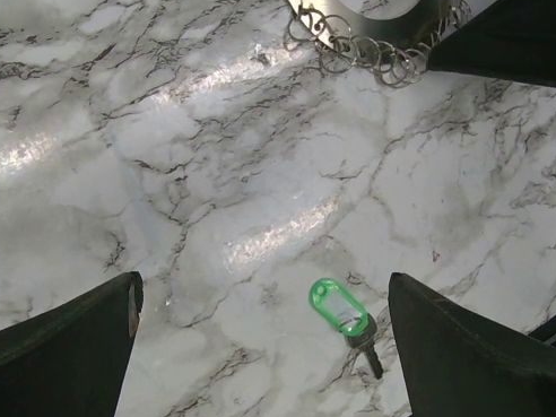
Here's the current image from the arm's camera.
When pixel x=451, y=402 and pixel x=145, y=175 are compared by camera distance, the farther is pixel x=145, y=175.
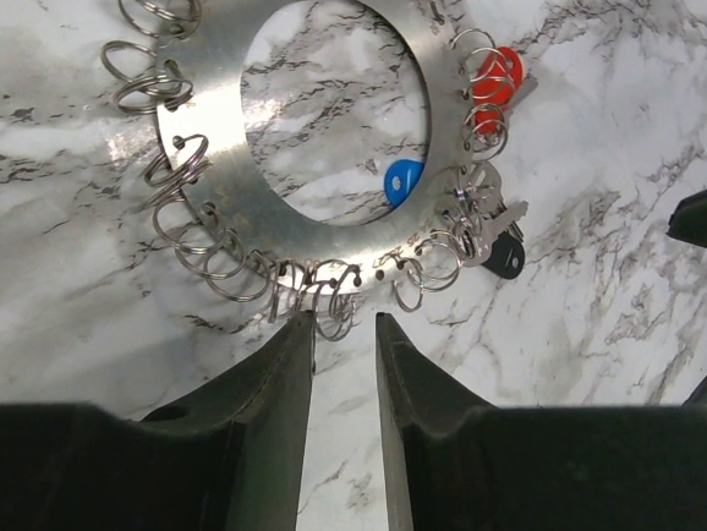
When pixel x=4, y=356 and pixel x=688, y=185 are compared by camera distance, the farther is pixel x=688, y=185.
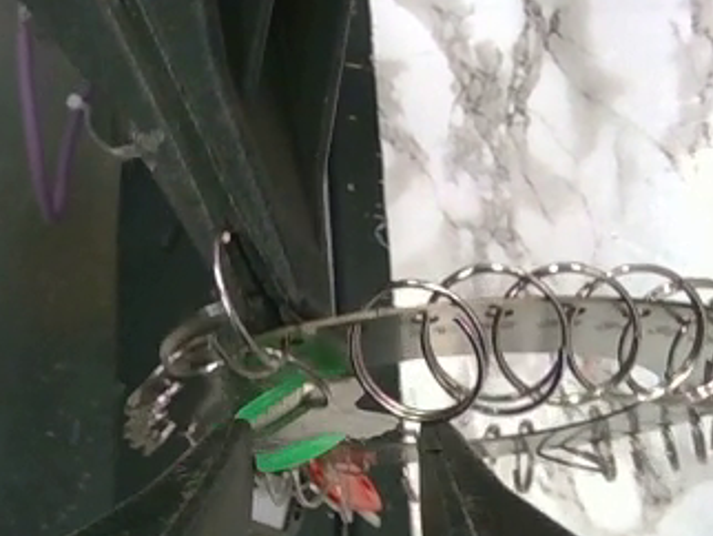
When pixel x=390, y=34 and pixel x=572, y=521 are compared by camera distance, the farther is pixel x=390, y=34.
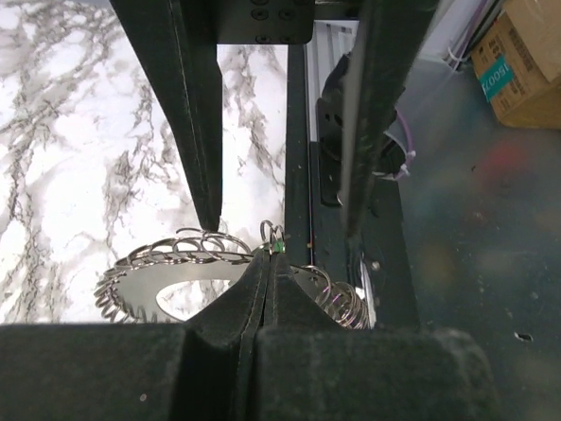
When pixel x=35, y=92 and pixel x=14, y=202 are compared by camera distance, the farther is pixel x=35, y=92.
